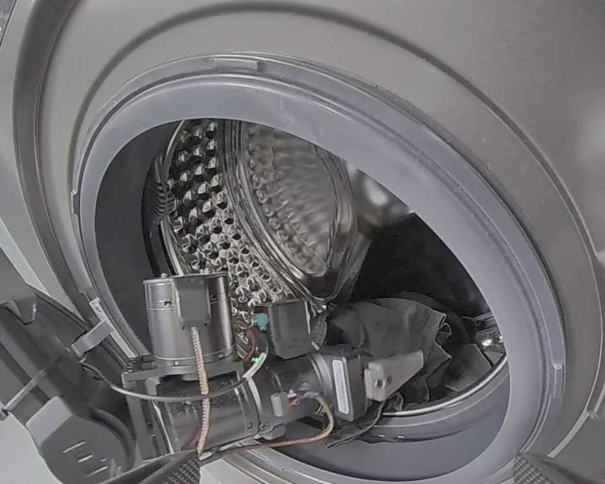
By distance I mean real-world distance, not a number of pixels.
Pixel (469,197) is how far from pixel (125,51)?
155 millimetres
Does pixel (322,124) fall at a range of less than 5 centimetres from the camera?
no
